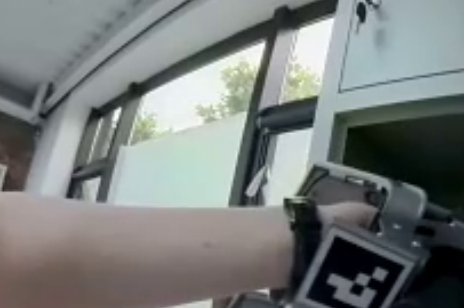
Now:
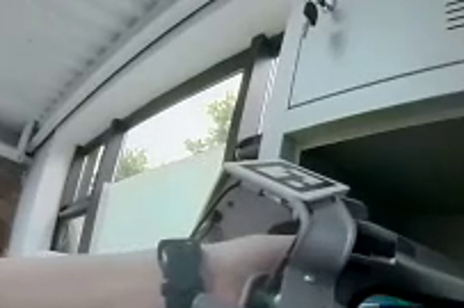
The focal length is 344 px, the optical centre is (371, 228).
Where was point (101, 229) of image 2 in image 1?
[116, 191]
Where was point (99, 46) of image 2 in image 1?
[119, 11]
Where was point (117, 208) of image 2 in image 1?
[133, 171]
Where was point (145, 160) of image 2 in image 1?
[154, 124]
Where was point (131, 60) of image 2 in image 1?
[152, 26]
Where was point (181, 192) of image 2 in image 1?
[196, 158]
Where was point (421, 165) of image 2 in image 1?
[443, 146]
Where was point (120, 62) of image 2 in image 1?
[140, 27]
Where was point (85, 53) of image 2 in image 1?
[104, 17]
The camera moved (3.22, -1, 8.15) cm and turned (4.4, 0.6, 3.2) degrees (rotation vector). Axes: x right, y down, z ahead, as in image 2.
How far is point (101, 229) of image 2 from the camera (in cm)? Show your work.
In image 1: (116, 191)
Lens distortion: too large to triangulate
Depth ≈ 208.1 cm
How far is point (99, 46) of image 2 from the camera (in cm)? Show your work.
In image 1: (119, 11)
Lens distortion: too large to triangulate
Depth ≈ 191.2 cm
